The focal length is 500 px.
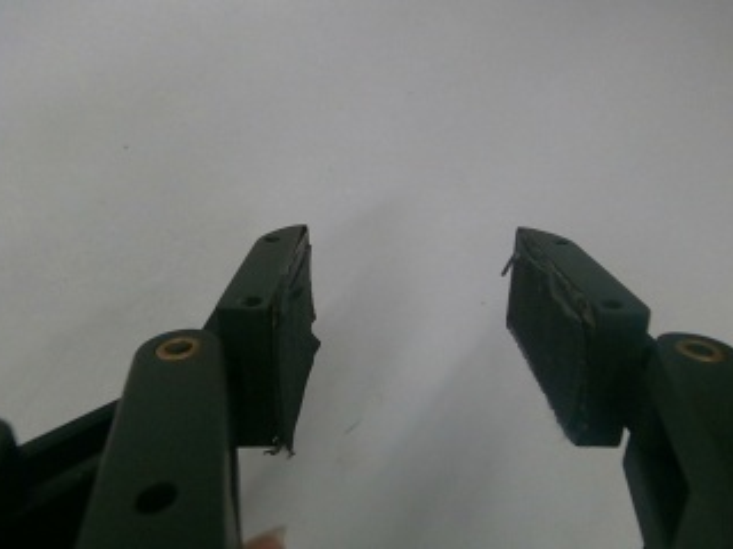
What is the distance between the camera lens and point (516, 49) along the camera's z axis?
0.185 metres

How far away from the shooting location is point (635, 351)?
0.075m

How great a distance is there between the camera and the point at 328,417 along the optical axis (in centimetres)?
13.6

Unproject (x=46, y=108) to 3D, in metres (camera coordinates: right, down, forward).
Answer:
(-0.093, -0.049, 0.147)

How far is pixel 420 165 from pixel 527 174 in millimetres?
39

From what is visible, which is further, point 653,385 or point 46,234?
point 46,234

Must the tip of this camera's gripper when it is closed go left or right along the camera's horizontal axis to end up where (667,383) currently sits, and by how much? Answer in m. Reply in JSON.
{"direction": "right", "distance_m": 0.033}

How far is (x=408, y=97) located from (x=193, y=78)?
0.231 ft

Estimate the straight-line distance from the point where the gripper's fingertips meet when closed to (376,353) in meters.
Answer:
0.046

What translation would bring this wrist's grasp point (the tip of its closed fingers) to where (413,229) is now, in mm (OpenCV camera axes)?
(7, -9, 49)

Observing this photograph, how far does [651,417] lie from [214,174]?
0.422 ft

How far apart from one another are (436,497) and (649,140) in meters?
0.151

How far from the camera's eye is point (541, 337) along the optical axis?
0.094 metres

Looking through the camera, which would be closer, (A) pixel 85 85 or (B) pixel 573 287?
(B) pixel 573 287

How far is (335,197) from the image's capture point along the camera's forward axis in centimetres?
15.5

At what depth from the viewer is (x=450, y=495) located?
0.446 feet

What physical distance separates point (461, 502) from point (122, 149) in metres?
0.140

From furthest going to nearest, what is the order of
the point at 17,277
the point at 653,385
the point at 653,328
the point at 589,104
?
the point at 589,104
the point at 653,328
the point at 17,277
the point at 653,385

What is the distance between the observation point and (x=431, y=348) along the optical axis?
14.7 centimetres

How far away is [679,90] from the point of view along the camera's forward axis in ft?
0.638

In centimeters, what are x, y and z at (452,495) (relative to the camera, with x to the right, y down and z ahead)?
(2.4, 6.1, 13.6)

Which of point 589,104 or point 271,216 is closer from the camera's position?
point 271,216

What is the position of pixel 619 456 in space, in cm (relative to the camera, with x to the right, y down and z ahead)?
(7.6, 5.5, 14.7)

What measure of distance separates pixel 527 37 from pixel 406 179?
8.2 centimetres

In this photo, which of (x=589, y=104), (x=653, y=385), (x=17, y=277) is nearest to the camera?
(x=653, y=385)

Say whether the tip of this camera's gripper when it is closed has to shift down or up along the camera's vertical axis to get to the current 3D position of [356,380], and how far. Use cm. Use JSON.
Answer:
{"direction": "down", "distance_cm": 3.5}

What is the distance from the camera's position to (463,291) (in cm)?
15.4
